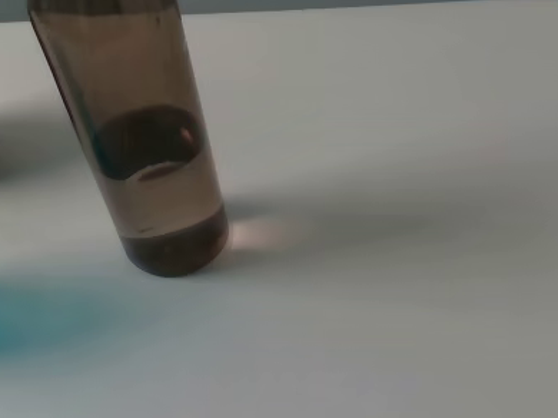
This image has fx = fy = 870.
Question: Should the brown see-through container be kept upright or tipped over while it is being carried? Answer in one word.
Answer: Upright

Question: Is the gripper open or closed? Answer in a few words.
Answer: Can't tell, gripper not visible

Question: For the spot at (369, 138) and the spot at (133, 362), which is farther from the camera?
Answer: spot at (369, 138)

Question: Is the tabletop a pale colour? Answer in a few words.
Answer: Yes, it's pale.

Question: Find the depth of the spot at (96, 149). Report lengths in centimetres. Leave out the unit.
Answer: 41.9

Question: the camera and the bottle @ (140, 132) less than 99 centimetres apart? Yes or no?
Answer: Yes.

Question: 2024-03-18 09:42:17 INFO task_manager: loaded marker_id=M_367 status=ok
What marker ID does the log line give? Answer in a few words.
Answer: M_367

